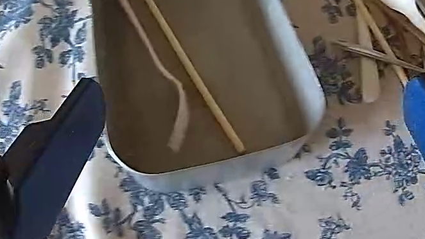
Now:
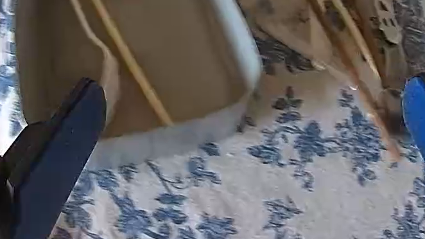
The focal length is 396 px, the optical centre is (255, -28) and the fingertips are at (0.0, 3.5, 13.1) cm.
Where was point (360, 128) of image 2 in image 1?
[401, 154]
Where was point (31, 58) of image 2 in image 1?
[109, 91]
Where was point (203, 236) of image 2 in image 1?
out of view
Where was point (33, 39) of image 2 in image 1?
[107, 72]
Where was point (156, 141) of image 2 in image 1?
[225, 167]
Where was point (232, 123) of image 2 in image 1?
[292, 151]
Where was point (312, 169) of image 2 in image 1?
[360, 191]
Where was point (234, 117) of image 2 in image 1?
[295, 146]
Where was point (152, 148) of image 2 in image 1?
[220, 173]
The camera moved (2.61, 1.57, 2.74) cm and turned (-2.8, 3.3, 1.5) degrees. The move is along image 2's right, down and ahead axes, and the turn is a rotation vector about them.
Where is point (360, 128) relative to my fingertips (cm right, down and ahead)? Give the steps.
Match in image 1: (401, 154)
Lens distortion: too large to triangulate
Depth by eye ≈ 22.8 cm
Right of the camera ≈ 6.6 cm
Down from the camera ≈ 9.8 cm
Offset = (right, down, depth) - fingertips = (6.6, 9.8, 22.8) - (0.0, 3.5, 13.1) = (6.6, 6.3, 9.7) cm
Between the fingers? no
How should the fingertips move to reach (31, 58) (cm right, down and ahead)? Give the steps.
Match in image 1: (109, 91)
Lens distortion: too large to triangulate
Depth by eye ≈ 19.5 cm
Right of the camera ≈ -12.7 cm
Down from the camera ≈ 4.9 cm
Offset = (right, down, depth) - fingertips = (-12.7, 4.9, 19.5) - (0.0, 3.5, 13.1) = (-12.7, 1.4, 6.4) cm
Between the fingers? no
